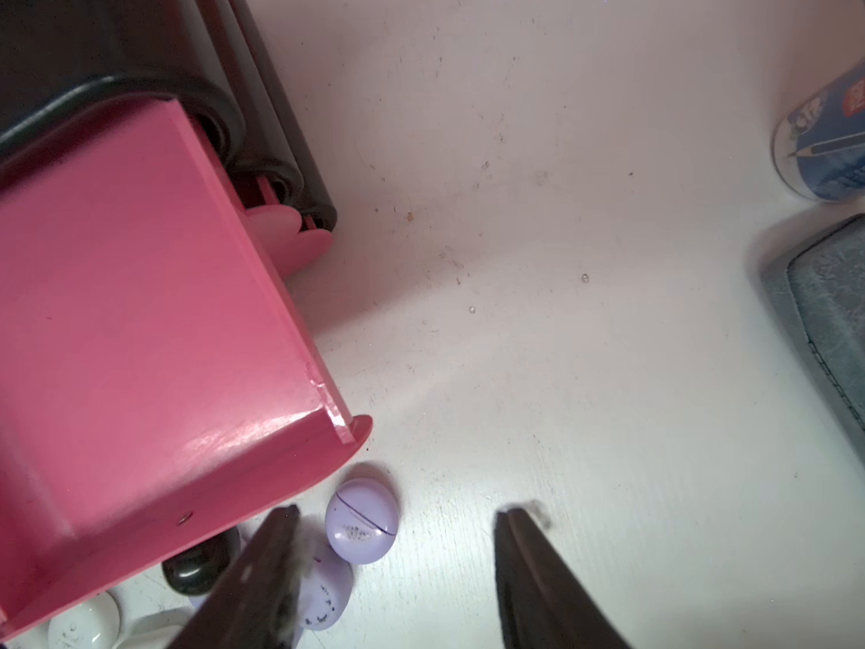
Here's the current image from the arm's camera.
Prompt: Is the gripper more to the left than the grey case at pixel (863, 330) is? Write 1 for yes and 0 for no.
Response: 1

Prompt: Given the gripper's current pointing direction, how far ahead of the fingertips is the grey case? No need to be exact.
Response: Around 130 mm forward.

